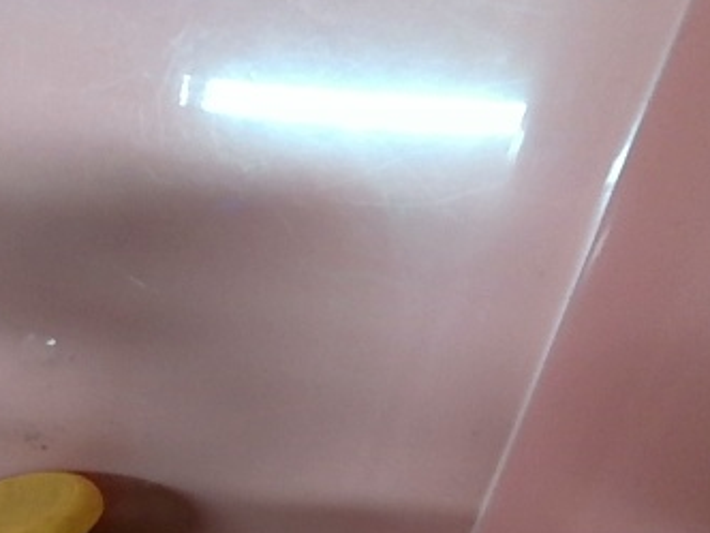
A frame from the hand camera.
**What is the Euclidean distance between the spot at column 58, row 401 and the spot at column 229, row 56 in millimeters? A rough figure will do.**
84

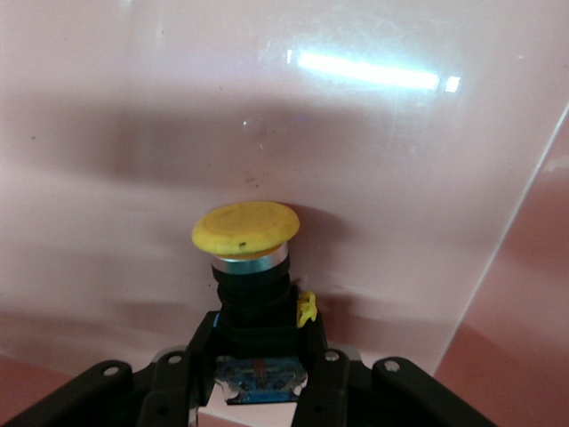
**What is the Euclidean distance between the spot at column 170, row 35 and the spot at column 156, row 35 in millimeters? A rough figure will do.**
5

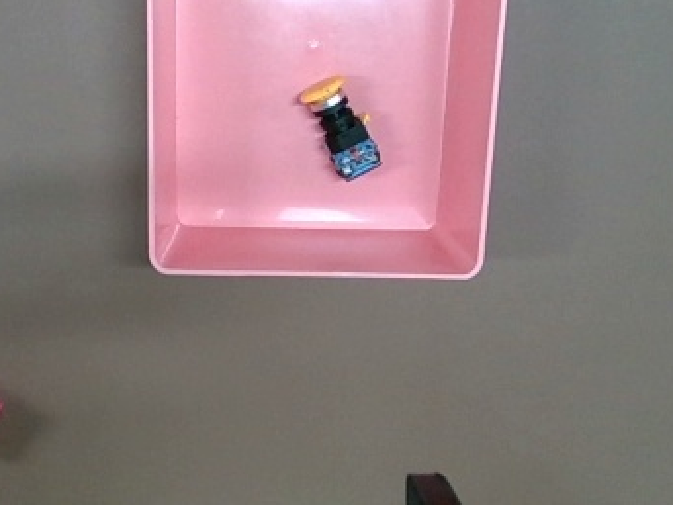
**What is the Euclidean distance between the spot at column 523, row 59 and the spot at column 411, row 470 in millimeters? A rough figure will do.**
376

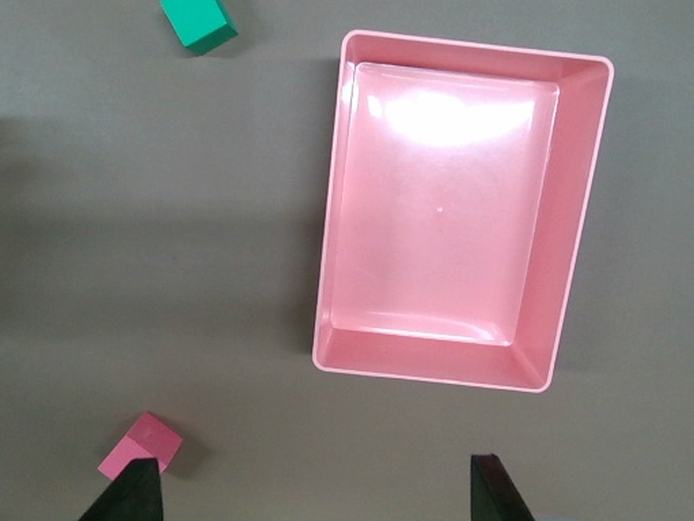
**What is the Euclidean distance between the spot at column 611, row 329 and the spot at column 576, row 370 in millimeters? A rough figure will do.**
63

